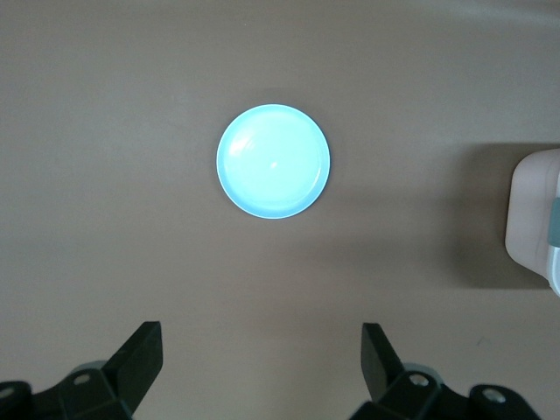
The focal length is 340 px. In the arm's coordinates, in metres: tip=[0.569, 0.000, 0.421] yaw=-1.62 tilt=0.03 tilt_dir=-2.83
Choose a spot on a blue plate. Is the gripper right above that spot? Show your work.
Blue plate: pixel (273, 162)
Where the gripper would land: (274, 222)
Error right in the image ≈ 0.000 m
Error up in the image ≈ 0.102 m
Image right, in the arm's axes = (cos(yaw), sin(yaw)) = (cos(-1.62), sin(-1.62)) = (-0.049, -0.999)
Image up, in the arm's axes = (-sin(yaw), cos(yaw)) = (0.999, -0.049)
Move = error right × image right + error up × image up = 0.000 × (-0.049, -0.999) + 0.102 × (0.999, -0.049) = (0.102, -0.005) m
Goal = tip + move = (0.569, 0.000) + (0.102, -0.005) = (0.671, -0.005) m
Length of the move = √(0.102² + (-0.005)²) = 0.102 m
Lined up (within 0.02 m)? 0.102 ≥ 0.02, so no
